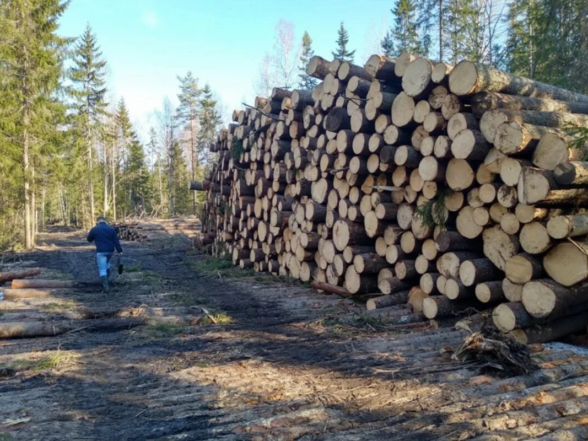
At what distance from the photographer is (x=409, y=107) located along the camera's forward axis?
6916 mm

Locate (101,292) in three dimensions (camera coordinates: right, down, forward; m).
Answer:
(-4.17, 1.55, 9.19)

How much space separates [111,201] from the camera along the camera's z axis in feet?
141

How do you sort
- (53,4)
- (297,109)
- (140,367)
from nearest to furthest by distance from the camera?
(140,367) → (297,109) → (53,4)

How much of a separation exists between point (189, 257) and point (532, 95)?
40.2 feet

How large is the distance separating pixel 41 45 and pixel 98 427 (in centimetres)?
2162

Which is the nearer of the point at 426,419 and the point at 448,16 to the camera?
the point at 426,419

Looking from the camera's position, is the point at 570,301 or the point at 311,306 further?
the point at 311,306

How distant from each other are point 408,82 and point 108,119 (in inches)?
1567

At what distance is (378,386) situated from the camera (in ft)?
13.5

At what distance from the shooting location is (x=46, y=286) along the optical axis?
9.07 meters

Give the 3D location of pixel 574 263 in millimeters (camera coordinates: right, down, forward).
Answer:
(3167, 482, 4868)

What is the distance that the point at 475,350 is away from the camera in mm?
4526

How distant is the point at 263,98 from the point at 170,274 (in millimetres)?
5621

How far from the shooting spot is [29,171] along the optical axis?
18.9 m

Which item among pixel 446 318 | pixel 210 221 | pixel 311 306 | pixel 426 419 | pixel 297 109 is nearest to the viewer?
pixel 426 419

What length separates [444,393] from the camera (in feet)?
12.7

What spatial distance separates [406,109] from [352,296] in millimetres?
3401

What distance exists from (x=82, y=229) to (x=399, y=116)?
3397 centimetres

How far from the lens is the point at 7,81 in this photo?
1712 centimetres

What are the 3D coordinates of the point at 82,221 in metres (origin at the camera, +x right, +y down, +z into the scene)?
(-19.74, 0.07, 39.78)

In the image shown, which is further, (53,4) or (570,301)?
(53,4)

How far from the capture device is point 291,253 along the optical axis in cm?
1003
